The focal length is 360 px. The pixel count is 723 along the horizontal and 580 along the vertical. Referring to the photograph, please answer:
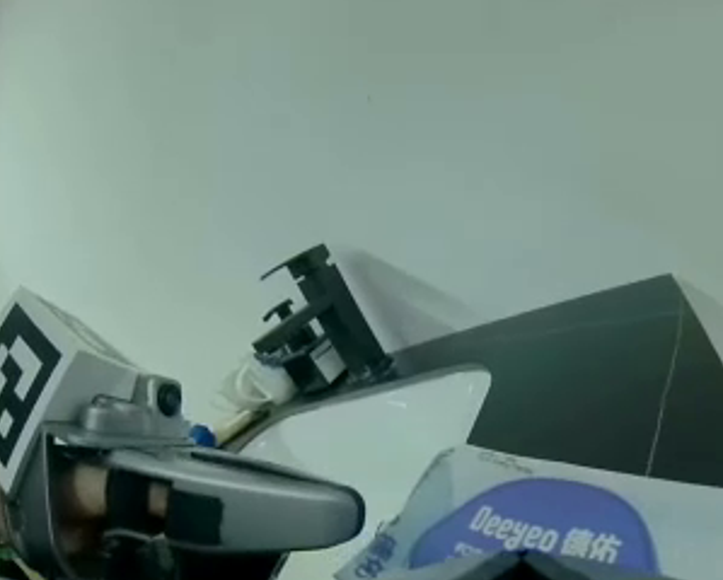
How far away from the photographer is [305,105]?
48.2 centimetres

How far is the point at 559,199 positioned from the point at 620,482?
1.078 ft

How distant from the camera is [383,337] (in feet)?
1.79

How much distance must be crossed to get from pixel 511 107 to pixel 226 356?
0.66m

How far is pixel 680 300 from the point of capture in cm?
23.7

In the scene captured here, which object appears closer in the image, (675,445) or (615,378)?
(675,445)

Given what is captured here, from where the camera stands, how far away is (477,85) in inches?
14.41

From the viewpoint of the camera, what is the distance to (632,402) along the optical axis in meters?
0.17

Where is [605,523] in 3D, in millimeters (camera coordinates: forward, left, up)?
(83, -73, -75)

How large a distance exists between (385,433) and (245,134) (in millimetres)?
448

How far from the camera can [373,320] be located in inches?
21.38

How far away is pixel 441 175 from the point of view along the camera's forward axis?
0.42 meters

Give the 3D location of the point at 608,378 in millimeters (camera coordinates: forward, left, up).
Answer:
(208, -167, -57)

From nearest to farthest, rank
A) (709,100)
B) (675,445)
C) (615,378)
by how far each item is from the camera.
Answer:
(675,445)
(615,378)
(709,100)

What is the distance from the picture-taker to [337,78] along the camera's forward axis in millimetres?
449

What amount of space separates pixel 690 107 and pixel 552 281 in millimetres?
238

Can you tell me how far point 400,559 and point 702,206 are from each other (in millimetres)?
408

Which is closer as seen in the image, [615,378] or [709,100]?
[615,378]

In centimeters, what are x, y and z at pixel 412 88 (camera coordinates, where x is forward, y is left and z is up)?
(40.5, -4.1, 22.4)

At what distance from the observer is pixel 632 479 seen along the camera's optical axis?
0.09 meters

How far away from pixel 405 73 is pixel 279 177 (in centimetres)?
21.8

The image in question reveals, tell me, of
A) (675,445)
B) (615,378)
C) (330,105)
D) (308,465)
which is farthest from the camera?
(308,465)

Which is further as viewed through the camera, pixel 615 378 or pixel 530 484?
pixel 615 378
